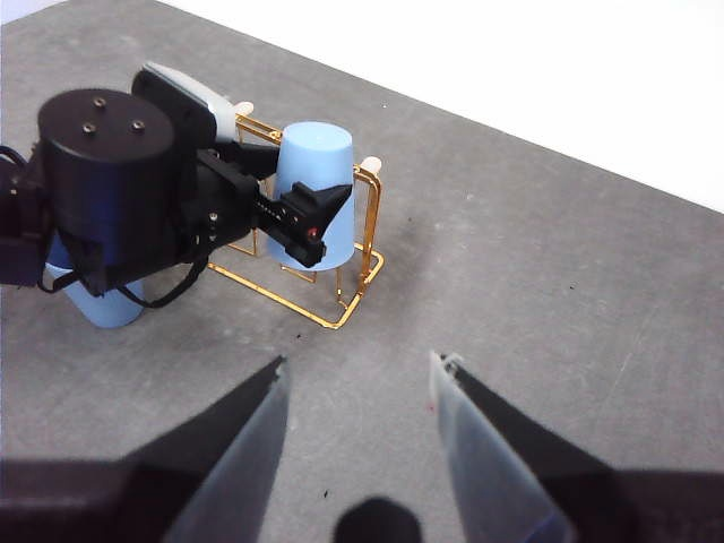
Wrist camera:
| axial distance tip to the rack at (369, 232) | 38 centimetres |
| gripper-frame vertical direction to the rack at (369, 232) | down |
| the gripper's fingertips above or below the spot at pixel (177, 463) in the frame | above |
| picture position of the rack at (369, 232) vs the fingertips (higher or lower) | higher |
